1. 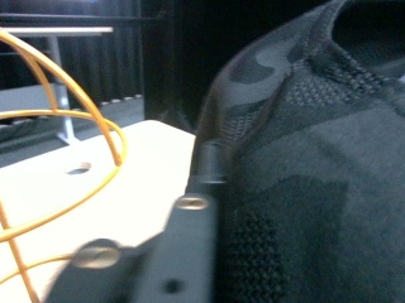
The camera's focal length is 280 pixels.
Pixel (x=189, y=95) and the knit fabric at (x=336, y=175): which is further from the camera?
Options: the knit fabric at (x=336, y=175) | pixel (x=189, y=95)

pixel (x=189, y=95)

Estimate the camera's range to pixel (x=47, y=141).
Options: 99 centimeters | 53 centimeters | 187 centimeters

187 centimeters

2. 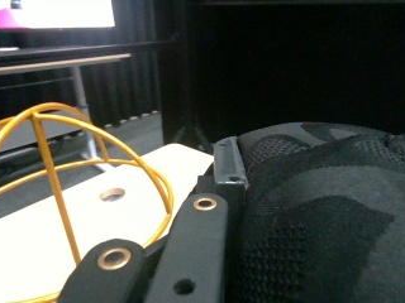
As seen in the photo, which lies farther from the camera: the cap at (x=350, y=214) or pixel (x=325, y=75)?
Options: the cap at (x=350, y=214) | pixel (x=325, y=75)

pixel (x=325, y=75)

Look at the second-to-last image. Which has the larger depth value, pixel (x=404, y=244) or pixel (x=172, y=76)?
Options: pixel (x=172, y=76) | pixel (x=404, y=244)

pixel (x=172, y=76)

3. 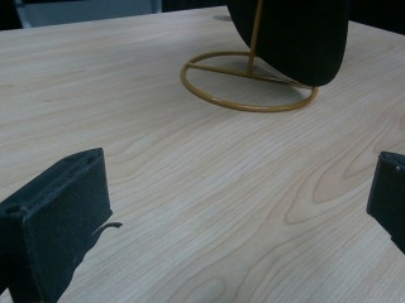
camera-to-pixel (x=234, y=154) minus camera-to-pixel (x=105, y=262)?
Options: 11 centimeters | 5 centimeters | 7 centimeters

7 centimeters

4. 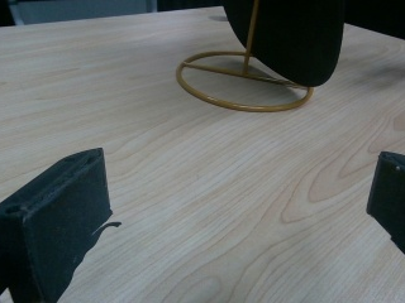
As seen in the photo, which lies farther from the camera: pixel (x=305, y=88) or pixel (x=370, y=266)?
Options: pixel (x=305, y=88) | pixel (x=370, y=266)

pixel (x=305, y=88)

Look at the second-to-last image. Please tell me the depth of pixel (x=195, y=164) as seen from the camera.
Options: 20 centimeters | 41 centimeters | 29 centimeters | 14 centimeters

20 centimeters

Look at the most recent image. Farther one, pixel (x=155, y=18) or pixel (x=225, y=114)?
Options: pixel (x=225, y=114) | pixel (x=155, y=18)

pixel (x=155, y=18)

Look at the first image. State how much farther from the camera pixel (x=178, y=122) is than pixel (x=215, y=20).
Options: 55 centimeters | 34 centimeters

34 centimeters

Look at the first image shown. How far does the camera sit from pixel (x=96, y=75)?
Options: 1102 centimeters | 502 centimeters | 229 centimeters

229 centimeters

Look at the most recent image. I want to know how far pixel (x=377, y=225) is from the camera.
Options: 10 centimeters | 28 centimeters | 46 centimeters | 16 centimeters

16 centimeters

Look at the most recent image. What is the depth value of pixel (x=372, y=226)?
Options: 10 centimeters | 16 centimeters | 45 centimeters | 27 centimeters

16 centimeters

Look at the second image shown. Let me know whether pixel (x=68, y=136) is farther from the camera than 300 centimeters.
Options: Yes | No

No

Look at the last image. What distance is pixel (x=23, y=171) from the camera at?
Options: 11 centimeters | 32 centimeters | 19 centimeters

19 centimeters

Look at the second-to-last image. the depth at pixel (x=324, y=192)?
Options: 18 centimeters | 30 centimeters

18 centimeters

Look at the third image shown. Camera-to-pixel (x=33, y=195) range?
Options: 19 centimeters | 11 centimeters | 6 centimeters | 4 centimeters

6 centimeters

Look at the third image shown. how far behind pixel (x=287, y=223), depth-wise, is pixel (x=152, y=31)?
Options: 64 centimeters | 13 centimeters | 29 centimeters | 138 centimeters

29 centimeters

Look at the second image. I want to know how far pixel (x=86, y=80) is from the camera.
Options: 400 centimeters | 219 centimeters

219 centimeters

